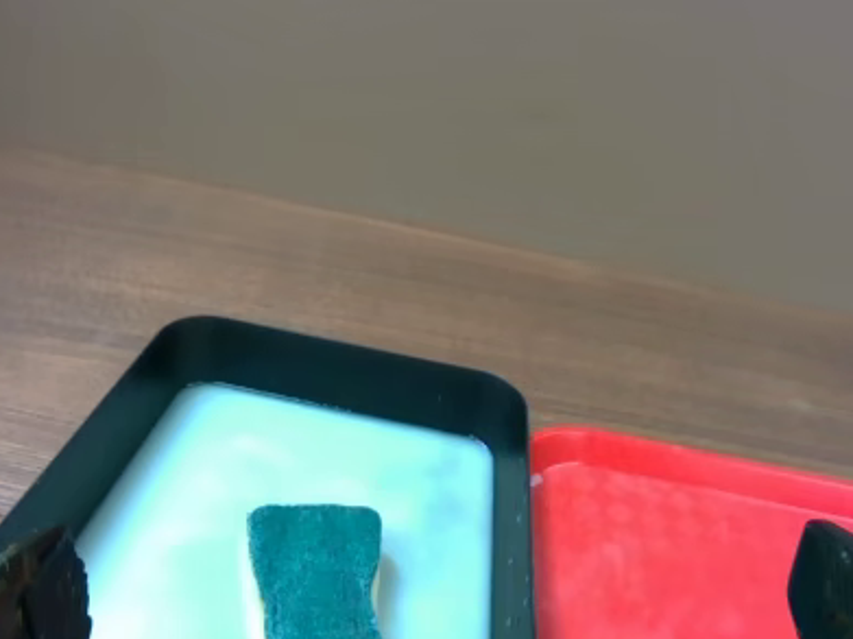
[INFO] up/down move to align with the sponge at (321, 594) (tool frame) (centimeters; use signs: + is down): 12.8
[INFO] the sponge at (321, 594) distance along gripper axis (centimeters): 11.0
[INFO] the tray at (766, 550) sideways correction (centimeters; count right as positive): 16.4
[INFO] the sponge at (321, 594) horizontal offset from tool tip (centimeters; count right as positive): -4.1
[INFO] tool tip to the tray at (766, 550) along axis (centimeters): 19.3
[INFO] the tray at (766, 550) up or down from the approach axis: down
